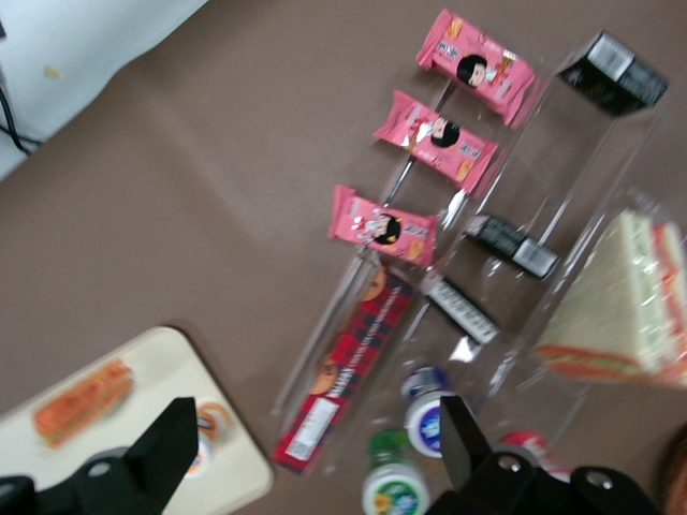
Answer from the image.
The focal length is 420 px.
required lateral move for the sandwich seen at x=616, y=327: Right
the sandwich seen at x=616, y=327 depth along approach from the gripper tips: 5.3in
